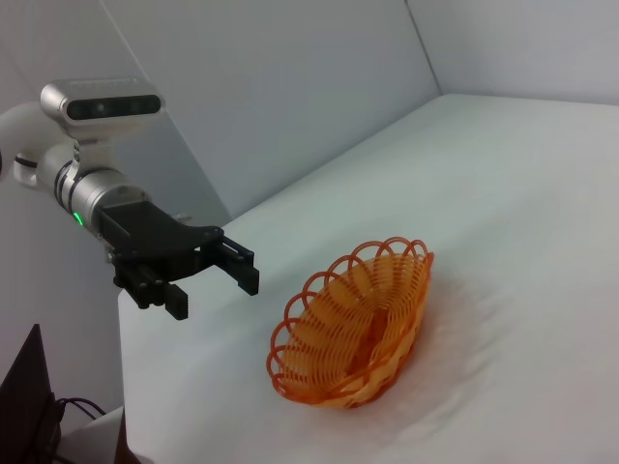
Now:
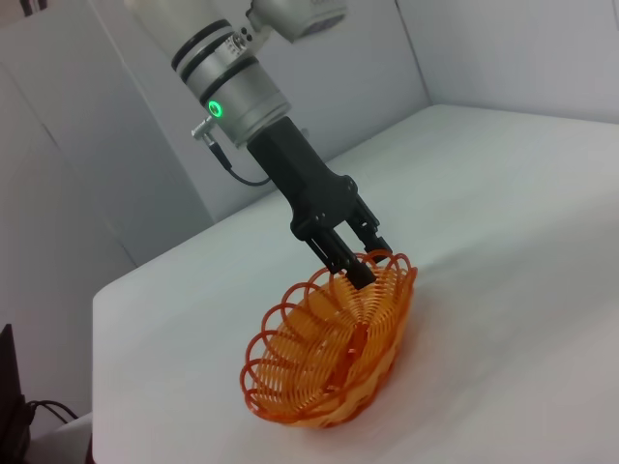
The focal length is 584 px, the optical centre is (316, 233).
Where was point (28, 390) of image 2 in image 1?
[56, 387]
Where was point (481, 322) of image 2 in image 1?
[496, 305]
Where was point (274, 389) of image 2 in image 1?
[299, 373]
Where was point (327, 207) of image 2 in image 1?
moved
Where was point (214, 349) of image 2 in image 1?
[238, 340]
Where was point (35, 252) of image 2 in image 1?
[58, 254]
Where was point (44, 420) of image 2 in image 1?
[73, 417]
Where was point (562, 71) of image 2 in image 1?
[570, 56]
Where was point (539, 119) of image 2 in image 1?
[549, 105]
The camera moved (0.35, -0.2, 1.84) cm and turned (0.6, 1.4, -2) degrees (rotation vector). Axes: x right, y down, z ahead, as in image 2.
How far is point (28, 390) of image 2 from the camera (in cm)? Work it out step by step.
Match in image 1: (56, 387)
Lens distortion: small
Corrected for the turn = (56, 387) rotated by (-0.6, -1.4, 2) degrees = (33, 386)
Disparity in x = 33 - 28 = 5 px, too small to triangulate
Estimated depth ≈ 142.7 cm
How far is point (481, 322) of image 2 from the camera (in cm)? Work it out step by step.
Match in image 1: (496, 305)
Lens distortion: small
Corrected for the turn = (496, 305) rotated by (-0.6, -1.4, 2) degrees = (478, 317)
Disparity in y = 317 - 322 = -5 px, too small to triangulate
Estimated depth ≈ 47.4 cm
